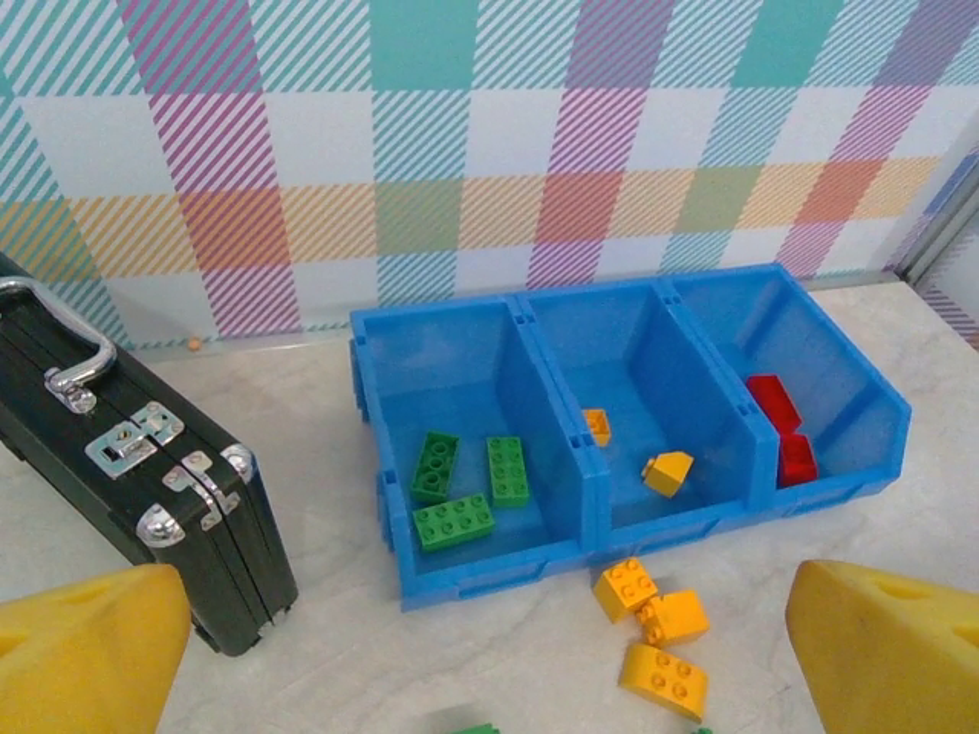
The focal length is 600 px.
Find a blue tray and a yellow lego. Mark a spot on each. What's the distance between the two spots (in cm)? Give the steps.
Blue tray: at (661, 352), depth ≈ 59.3 cm
Yellow lego: at (658, 676), depth ≈ 43.8 cm
Gap across the image ≈ 24.7 cm
Depth gap = 59.3 - 43.8 = 15.5 cm
Total distance = sqrt(gap across the image^2 + depth gap^2) = sqrt(24.7^2 + 15.5^2) = 29.2 cm
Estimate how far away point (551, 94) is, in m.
0.549
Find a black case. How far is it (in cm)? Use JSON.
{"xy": [161, 480], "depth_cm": 29.1}
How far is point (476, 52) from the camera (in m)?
0.504
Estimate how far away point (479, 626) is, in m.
0.471
